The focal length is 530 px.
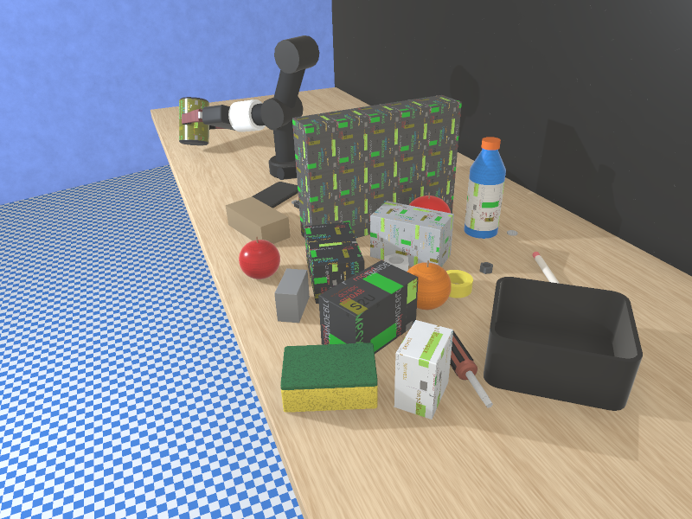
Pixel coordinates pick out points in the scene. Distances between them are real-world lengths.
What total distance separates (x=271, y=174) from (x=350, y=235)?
1.535 feet

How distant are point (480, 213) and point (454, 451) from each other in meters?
0.481

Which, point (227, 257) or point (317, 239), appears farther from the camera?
point (227, 257)

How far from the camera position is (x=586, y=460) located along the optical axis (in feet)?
1.744

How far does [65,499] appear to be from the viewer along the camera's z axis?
1256 millimetres

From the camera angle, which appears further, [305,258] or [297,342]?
[305,258]

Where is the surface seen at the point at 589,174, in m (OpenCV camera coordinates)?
(0.445, -0.156, 0.959)

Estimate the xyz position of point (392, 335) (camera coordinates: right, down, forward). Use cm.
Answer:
(6.1, 10.0, 69.3)

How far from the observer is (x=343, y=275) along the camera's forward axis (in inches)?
30.01

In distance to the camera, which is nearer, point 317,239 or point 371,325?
point 371,325

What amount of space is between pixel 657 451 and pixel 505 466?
161mm

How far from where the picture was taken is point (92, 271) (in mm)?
2165

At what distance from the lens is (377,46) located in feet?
5.298

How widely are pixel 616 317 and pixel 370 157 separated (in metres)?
0.447

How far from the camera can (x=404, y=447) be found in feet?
1.809

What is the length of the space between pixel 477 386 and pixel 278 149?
30.40 inches

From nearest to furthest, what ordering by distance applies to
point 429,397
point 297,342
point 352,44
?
point 429,397, point 297,342, point 352,44

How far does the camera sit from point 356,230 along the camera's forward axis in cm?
94.5

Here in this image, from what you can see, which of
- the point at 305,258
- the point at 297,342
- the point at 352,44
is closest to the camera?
the point at 297,342

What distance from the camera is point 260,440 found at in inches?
54.79

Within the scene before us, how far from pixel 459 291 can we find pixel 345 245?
183 millimetres

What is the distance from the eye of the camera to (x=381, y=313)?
2.150 ft

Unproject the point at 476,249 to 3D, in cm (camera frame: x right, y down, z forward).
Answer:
(22.5, -1.7, 90.6)
